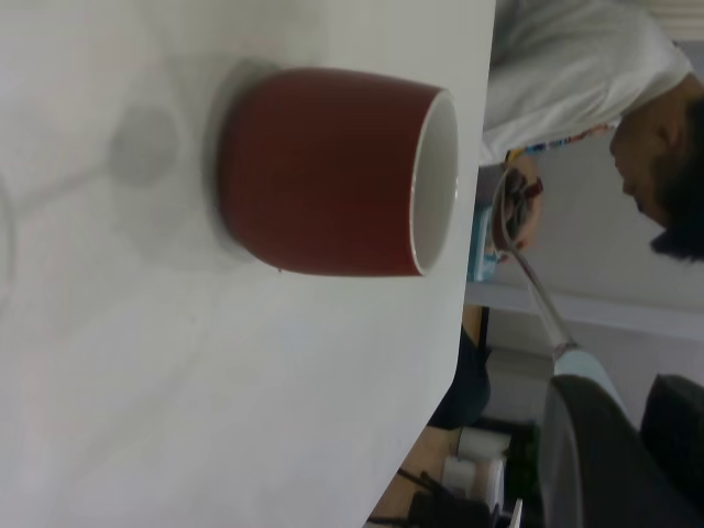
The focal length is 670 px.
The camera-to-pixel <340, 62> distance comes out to 39.5 cm.
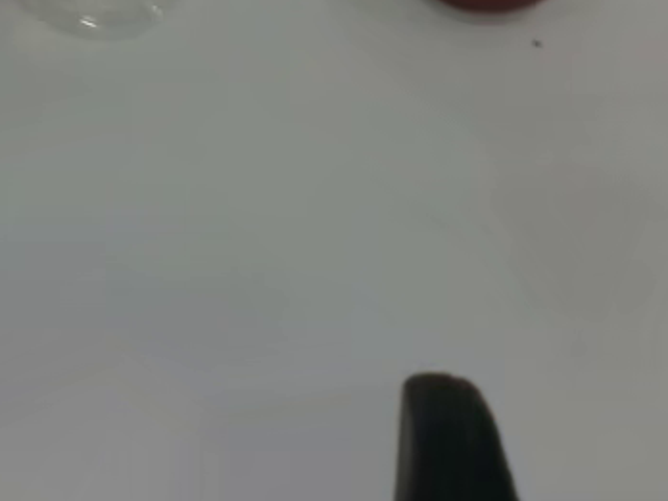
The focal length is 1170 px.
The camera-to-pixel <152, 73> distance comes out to 52.7 cm.
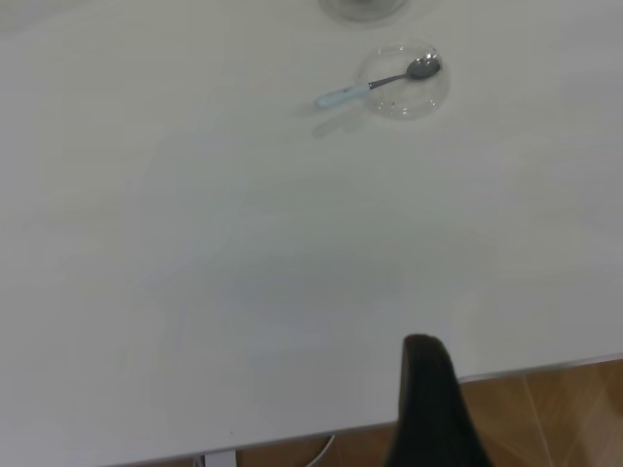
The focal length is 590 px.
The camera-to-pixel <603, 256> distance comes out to 49.2 cm.
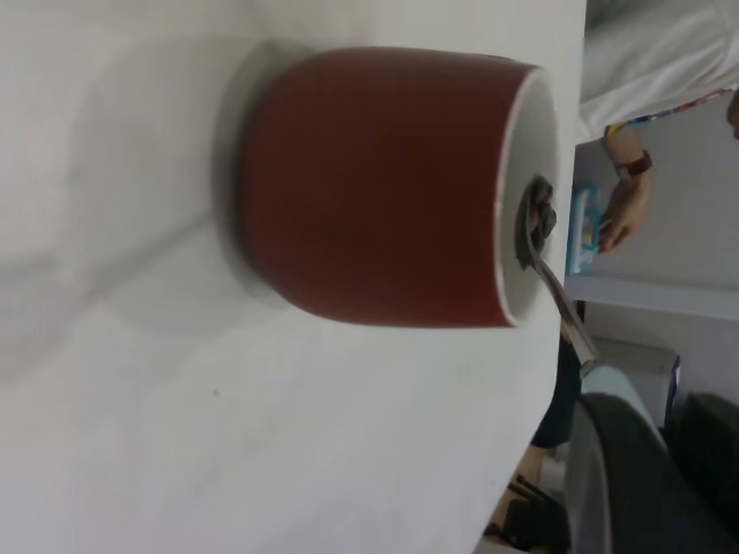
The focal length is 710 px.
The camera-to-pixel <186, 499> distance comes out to 22.3 cm.
